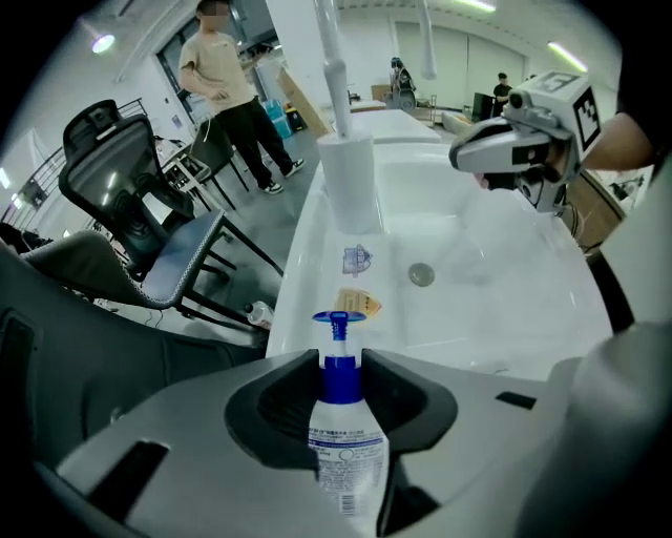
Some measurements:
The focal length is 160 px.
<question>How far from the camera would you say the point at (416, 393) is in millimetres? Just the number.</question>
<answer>53</answer>
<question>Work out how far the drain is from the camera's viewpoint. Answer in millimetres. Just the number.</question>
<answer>328</answer>
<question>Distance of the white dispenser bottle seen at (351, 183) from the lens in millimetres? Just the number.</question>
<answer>147</answer>
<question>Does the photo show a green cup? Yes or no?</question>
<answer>no</answer>
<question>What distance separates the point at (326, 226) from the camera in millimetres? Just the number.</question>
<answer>209</answer>
